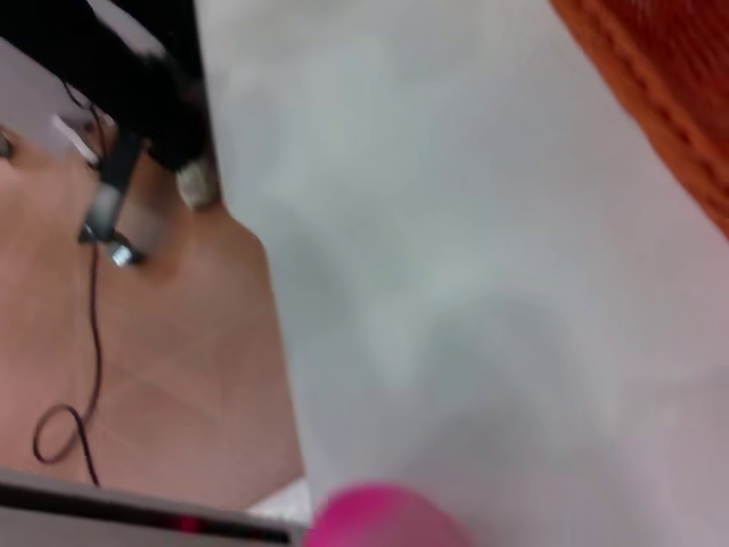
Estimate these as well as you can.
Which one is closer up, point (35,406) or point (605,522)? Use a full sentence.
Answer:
Weighing point (35,406) against point (605,522) for camera distance, the nearer is point (605,522).
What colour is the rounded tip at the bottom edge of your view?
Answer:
Bright pink
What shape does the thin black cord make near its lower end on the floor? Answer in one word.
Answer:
Loop
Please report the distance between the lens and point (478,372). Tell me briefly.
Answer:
The image puts point (478,372) at a depth of 12.3 inches.
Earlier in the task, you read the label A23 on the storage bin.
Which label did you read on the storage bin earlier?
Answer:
A23
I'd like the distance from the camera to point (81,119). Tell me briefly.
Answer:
Point (81,119) is at a depth of 82.9 inches.
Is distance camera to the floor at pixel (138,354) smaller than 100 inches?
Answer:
yep
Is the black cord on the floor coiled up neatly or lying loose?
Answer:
It is lying loose on the floor.
